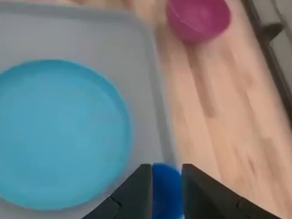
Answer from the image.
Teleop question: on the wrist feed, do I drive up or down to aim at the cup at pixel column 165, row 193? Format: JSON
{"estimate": "down"}
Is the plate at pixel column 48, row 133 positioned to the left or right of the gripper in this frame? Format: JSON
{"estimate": "left"}
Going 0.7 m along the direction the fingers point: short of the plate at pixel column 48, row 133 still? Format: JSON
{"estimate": false}
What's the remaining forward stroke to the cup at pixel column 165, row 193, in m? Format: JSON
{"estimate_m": 0.244}
